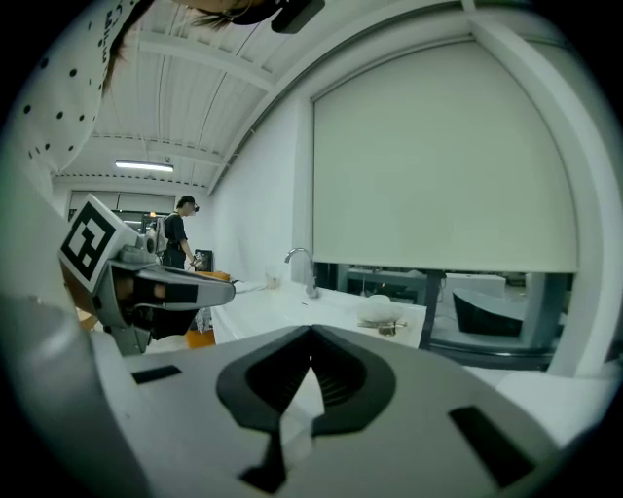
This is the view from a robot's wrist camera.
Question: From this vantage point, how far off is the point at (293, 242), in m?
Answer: 0.981 meters

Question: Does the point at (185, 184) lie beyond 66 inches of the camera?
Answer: yep

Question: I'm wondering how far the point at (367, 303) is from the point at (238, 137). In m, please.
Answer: 2.496 meters

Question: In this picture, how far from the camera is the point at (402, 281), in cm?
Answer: 114.9 centimeters

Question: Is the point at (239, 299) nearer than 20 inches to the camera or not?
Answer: nope

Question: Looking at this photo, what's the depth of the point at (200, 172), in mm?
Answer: 2635 millimeters

